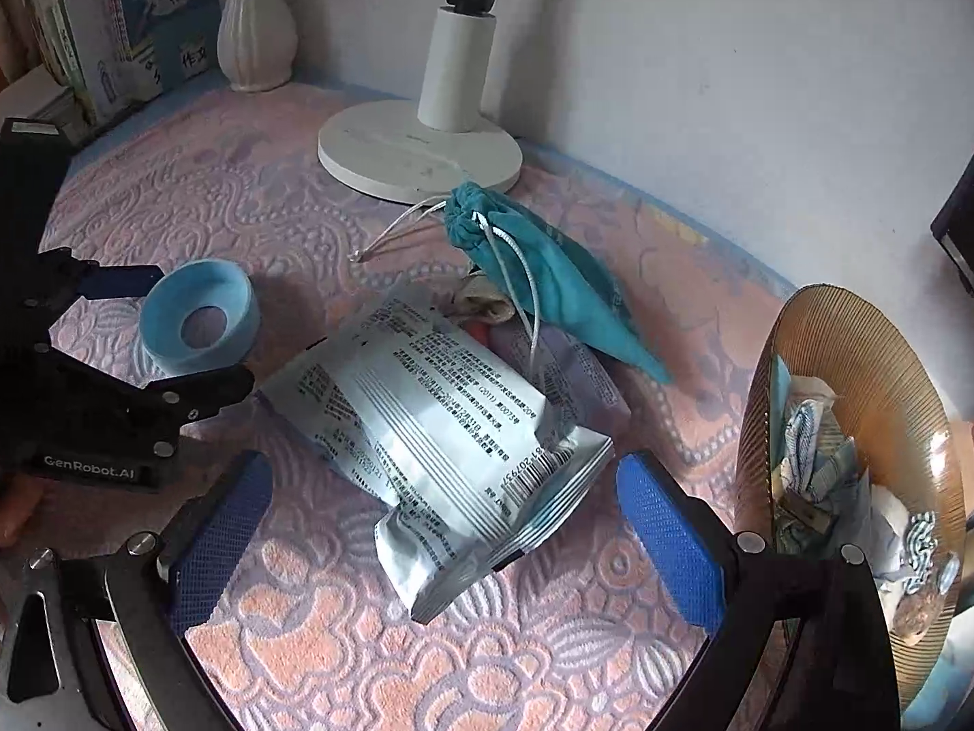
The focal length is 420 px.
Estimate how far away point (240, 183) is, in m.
0.273
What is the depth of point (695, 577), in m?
0.061
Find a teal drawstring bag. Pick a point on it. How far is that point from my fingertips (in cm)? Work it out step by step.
Where the fingertips would meet: pixel (445, 448), depth ~ 12.9 cm
Teal drawstring bag: pixel (579, 296), depth ~ 16.4 cm
Forward = object depth - fingertip depth = 16.4 - 12.9 = 3.5 cm
Right of the fingertips ~ 5.4 cm
Down from the fingertips ~ -5.1 cm
Total distance = sqrt(forward**2 + right**2 + down**2) = sqrt(3.5**2 + 5.4**2 + (-5.1)**2) = 8.2 cm
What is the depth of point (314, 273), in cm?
23.3
